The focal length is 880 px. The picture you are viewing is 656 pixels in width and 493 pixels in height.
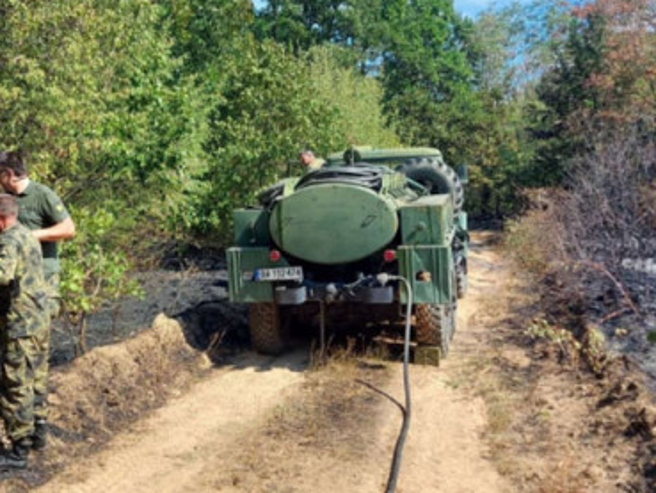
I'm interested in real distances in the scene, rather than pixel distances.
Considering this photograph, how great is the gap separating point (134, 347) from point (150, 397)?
2.25ft

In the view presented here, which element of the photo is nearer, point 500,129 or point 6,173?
point 6,173

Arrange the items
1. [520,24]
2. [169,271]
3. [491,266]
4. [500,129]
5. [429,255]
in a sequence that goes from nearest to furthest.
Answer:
[429,255], [169,271], [491,266], [500,129], [520,24]

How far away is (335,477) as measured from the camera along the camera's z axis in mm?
5536

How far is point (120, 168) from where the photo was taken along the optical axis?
8.32 metres

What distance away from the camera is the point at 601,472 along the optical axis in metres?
5.60

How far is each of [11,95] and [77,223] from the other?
117cm

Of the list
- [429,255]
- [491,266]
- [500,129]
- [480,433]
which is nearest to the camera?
[480,433]

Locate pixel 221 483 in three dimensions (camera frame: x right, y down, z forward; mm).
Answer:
(-670, 1485, 5466)

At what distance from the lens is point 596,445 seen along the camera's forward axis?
20.1 ft

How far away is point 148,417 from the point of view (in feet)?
23.0

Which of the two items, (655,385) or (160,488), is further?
(655,385)

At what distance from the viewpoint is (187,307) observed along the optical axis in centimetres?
1037

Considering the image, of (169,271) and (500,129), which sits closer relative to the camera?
(169,271)

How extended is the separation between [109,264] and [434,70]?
3464cm

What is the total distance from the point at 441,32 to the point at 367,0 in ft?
21.0

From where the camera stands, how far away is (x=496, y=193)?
84.3 ft

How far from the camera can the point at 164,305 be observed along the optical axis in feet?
35.0

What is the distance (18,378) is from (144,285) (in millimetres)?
6855

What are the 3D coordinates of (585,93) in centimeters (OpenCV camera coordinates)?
(636, -379, 2248)

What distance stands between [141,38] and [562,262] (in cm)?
653

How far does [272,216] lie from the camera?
332 inches

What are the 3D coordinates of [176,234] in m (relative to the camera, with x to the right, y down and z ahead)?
(-2.31, -0.19, 13.28)
